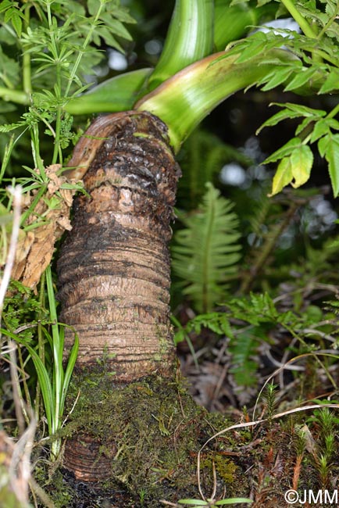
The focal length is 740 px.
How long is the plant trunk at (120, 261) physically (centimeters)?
26.6 centimetres
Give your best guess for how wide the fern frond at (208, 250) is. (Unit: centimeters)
7.4 centimetres
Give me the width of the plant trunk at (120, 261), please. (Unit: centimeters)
7.8 centimetres
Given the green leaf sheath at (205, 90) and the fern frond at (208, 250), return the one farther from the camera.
The fern frond
